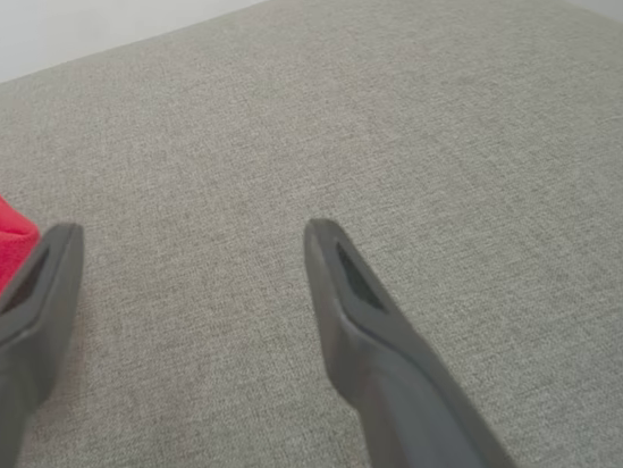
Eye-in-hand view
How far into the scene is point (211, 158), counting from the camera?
27.1 cm
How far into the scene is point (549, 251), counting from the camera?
21.8 cm
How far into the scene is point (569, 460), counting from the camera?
16.7 cm
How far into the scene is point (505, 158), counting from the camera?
25.6 cm
